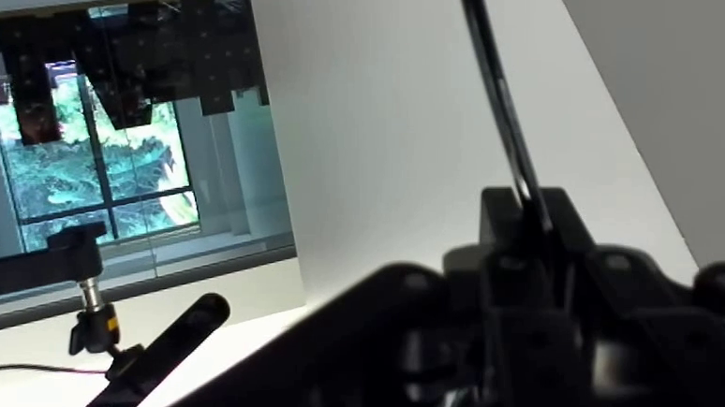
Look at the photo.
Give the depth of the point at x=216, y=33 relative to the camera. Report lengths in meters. The camera depth at the point at x=216, y=33 is 3.70 m.
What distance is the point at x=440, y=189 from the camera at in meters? The camera is separated from the point at x=440, y=189 by 0.84 m.
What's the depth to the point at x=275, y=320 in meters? From the look of it, the point at x=275, y=320 is 3.78 m from the camera.
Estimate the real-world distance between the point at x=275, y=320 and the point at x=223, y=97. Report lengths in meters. Going straight from the point at x=275, y=320 to the point at x=223, y=97 covers 1.27 m.
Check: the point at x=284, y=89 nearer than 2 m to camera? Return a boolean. true
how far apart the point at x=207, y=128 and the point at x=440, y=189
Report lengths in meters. The estimated distance from the point at x=440, y=189 to the point at x=207, y=128 is 3.29 m.
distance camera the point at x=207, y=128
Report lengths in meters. The point at x=207, y=128 has a depth from the camera of 3.96 m.
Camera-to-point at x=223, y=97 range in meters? From the viewpoint of this photo, the point at x=223, y=97 is 3.88 m away.
